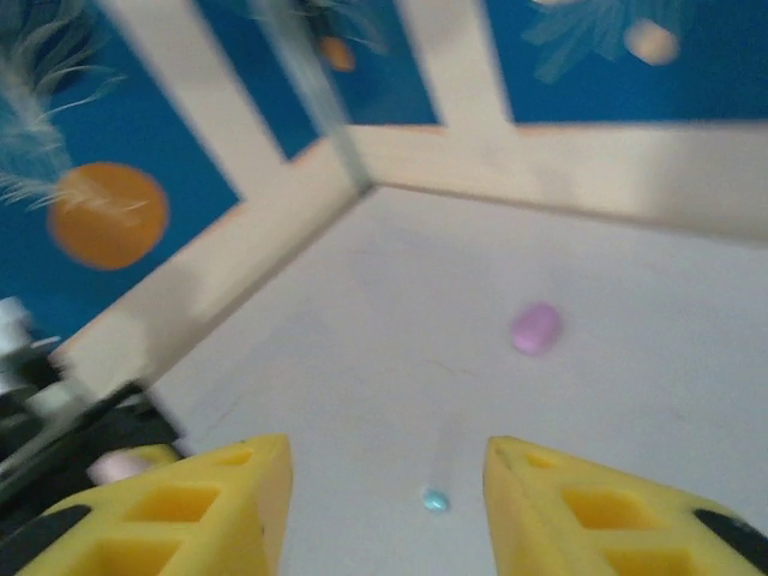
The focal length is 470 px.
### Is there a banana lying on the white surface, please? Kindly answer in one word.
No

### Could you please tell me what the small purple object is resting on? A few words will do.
A white surface

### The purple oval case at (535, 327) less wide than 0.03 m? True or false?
false

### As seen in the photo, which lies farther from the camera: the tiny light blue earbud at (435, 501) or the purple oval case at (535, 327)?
the purple oval case

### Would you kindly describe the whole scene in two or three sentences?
Two yellow gripper fingers with rectangular openings reach in over a white surface that holds a small purple object and a tiny light blue one. Behind the surface are blue panels with pale borders, decorated with orange and pale round shapes and wispy light strands. Some blurry dark equipment is visible on the left.

